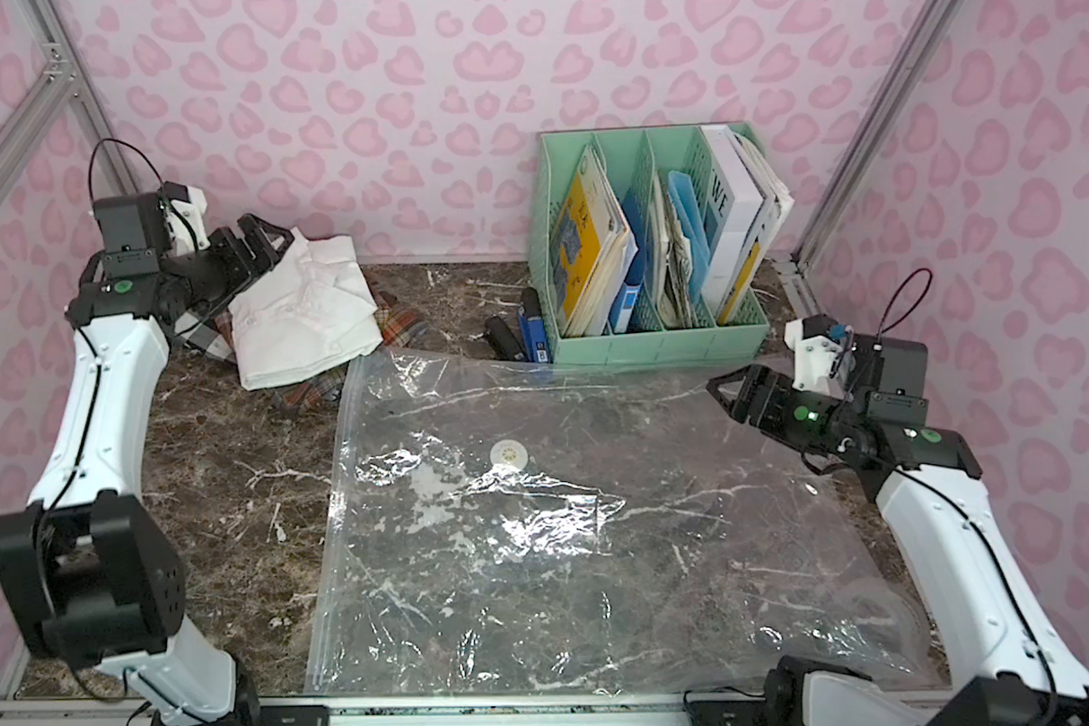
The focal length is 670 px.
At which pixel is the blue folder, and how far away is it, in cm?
(637, 214), 105.7 cm
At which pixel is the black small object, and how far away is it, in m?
(499, 337), 1.095 m
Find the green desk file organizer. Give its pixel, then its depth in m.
(638, 239), 0.903 m
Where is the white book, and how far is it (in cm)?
(747, 204), 94.6 cm
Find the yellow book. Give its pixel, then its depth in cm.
(593, 244), 96.6 cm
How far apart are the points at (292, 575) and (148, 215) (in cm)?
49.6
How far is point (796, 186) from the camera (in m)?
1.16
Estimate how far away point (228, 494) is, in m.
0.95
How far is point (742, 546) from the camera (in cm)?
89.2
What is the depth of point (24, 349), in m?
0.90
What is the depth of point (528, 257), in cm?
122.2
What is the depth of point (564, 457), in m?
0.98
